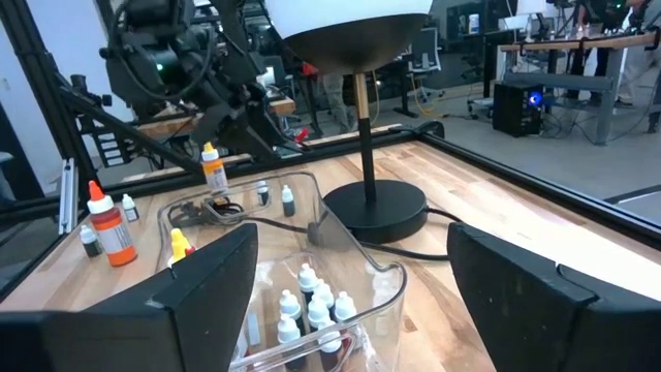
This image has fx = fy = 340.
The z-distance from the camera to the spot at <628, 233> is 15 inches.
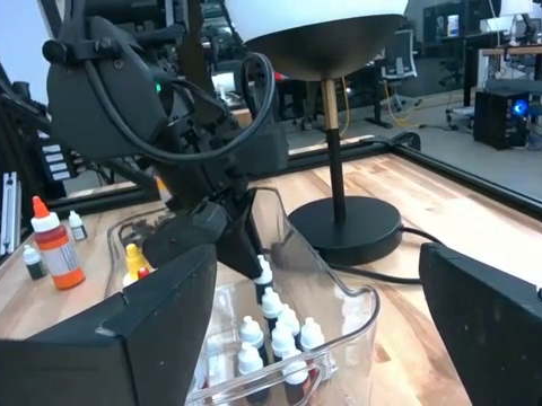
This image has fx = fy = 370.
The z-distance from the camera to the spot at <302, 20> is 13 inches.
